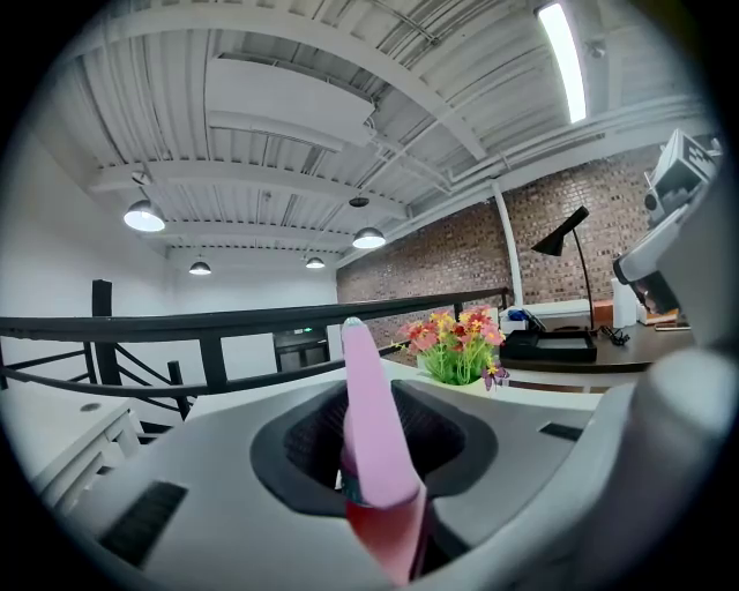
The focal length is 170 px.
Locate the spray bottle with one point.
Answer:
(370, 426)

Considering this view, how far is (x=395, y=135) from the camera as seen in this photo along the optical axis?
178.8cm

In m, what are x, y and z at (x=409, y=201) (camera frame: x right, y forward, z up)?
(0.883, 3.522, 2.074)

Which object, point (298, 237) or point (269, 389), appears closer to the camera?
point (269, 389)

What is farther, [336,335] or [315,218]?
[336,335]

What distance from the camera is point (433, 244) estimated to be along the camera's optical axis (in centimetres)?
334.0

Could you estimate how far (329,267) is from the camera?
233.21 inches

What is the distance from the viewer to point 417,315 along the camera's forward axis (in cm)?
344.1

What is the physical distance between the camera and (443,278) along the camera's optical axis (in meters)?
3.192

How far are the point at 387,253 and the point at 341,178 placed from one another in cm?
217.5

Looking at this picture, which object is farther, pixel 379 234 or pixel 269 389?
pixel 379 234

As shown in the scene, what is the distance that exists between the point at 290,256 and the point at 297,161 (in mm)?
3440

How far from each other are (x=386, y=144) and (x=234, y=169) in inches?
78.75

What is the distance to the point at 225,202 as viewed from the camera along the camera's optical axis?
7.845ft

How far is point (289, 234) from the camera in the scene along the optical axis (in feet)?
12.651

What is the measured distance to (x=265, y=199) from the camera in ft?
8.720

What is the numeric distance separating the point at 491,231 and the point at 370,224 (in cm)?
296.0

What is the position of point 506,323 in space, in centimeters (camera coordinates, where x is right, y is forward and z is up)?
(70.0, 75.2, -14.7)
